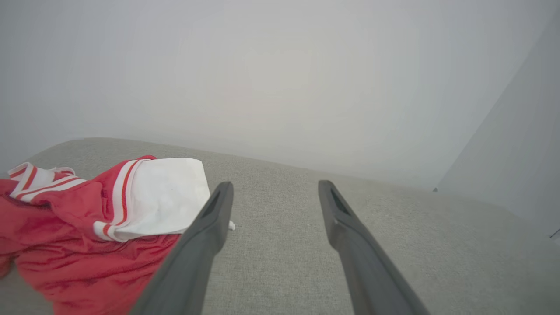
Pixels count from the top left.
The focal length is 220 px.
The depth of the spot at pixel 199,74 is 46.5 centimeters.
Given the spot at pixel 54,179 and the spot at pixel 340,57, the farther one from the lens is the spot at pixel 340,57.
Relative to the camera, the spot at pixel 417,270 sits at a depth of 26.3 centimeters.
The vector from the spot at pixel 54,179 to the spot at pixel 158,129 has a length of 34.5 centimeters.
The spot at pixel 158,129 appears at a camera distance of 52.2 centimeters.
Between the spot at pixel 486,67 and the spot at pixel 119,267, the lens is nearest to the spot at pixel 119,267.
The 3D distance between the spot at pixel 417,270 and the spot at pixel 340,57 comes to 42.1 centimeters.
